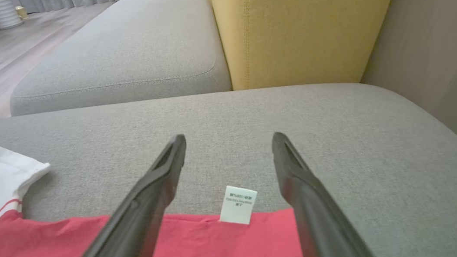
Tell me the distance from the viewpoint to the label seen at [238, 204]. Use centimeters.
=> 18 centimeters.
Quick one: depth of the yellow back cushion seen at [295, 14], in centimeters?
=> 38 centimeters.
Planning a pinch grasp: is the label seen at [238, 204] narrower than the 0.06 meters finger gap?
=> Yes.
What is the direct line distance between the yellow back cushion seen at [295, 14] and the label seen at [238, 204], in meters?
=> 0.35 meters.
